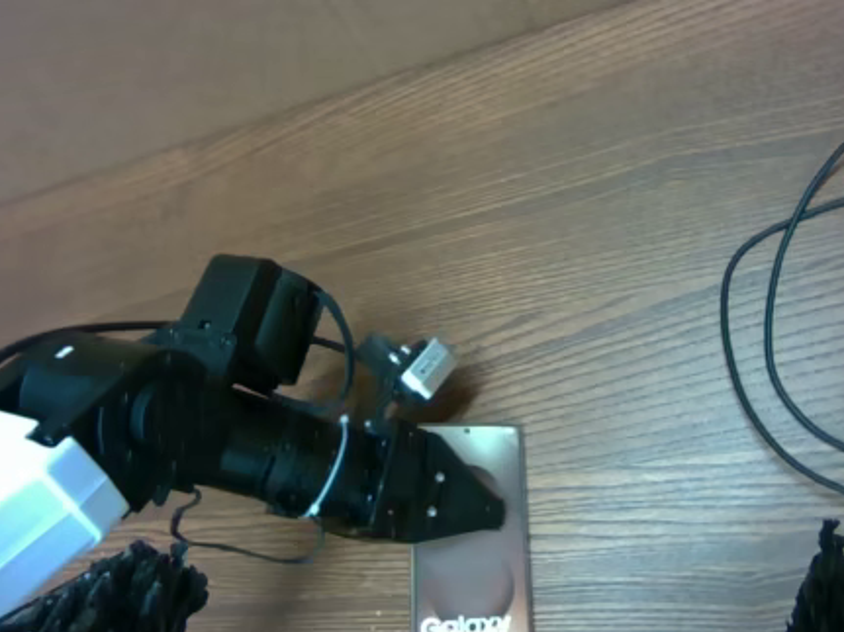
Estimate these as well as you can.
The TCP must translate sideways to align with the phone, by 0.7in left.
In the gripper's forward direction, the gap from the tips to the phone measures 10.5in.
